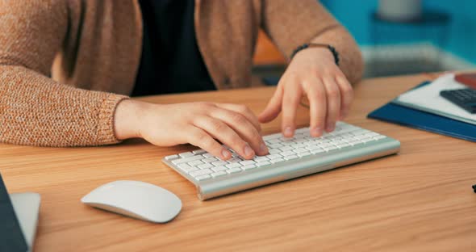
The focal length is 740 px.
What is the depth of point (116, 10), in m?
1.300
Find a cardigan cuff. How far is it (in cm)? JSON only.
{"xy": [108, 119], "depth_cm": 95.6}
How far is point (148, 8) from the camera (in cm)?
138.7
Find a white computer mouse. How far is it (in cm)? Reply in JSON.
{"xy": [135, 200], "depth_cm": 77.9}
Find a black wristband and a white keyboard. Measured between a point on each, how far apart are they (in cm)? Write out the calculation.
Black wristband: pixel (317, 45), depth ≈ 121.4 cm
White keyboard: pixel (281, 159), depth ≈ 87.4 cm
Offset across the image ≈ 18.8 cm
Depth offset = 121.4 − 87.4 = 34.0 cm
Distance = √(offset across the image² + depth offset²) = √(18.8² + 34.0²) = 38.9 cm
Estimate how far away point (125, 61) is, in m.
1.334
